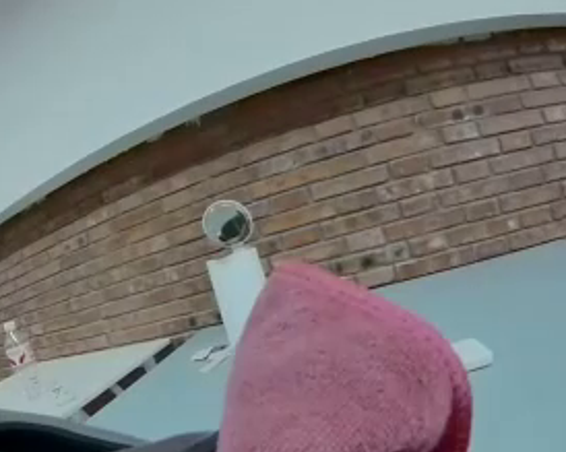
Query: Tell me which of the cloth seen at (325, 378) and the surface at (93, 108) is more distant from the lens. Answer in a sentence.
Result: The surface at (93, 108) sits farther back.
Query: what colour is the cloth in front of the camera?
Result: Pinkish red
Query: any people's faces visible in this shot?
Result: No, none visible.
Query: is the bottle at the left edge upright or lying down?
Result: The bottle is standing upright.
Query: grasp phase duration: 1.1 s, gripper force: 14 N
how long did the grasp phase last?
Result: 1.1 s
